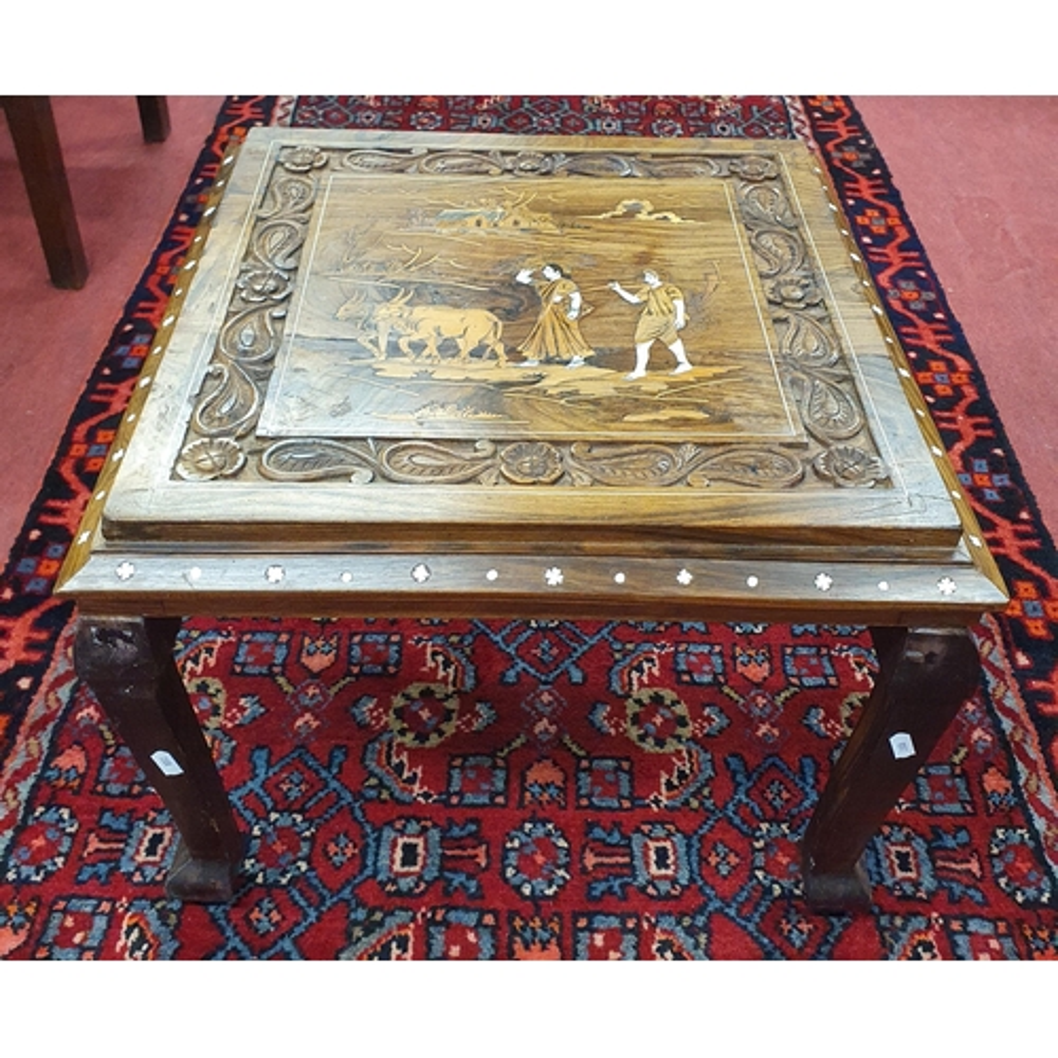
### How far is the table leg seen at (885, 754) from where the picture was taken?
1135 millimetres

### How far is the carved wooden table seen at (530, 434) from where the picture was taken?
1122 millimetres

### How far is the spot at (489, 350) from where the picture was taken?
1182 millimetres

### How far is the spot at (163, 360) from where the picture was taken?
1166 millimetres

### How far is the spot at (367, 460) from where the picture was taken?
1101 millimetres

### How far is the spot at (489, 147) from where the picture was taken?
1395 millimetres

